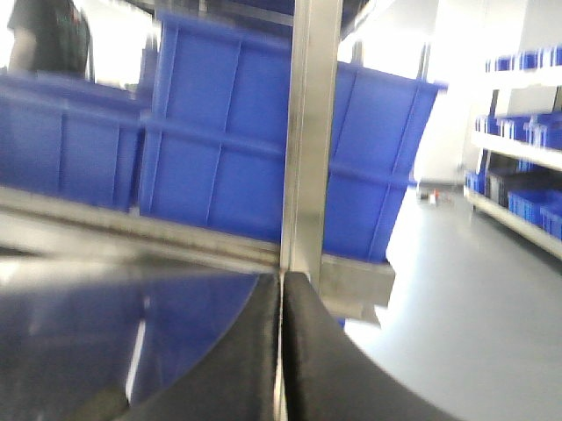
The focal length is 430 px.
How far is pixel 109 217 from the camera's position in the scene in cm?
70.8

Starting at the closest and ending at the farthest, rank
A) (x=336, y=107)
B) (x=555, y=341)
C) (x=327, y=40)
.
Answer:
(x=327, y=40)
(x=336, y=107)
(x=555, y=341)

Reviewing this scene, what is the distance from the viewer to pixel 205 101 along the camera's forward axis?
71.3cm

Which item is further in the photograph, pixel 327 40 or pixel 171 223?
pixel 171 223

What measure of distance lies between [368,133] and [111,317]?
0.47m

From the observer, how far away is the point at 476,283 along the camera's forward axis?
2.86m

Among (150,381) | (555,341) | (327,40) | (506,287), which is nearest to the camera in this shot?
(150,381)

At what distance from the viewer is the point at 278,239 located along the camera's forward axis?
0.76m

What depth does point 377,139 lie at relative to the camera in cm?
72.5

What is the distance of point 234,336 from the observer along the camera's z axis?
86 millimetres

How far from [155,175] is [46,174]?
214 millimetres

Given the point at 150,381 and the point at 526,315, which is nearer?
the point at 150,381

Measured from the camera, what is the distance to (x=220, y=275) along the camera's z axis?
0.64m

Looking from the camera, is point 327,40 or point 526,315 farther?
point 526,315

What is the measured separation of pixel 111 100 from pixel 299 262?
0.57m

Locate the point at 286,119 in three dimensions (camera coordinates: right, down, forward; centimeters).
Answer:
(1.0, -12.7, 71.4)

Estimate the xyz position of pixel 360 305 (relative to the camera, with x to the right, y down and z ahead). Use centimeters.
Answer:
(14.0, 19.2, 76.5)

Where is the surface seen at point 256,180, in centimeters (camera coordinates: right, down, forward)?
(-4.1, -2.8, 73.8)

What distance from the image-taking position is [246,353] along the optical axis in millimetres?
78

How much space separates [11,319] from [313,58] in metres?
0.49

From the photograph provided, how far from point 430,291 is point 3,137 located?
2500mm

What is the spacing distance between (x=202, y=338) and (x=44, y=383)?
0.499 ft

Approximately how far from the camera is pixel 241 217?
0.76 metres
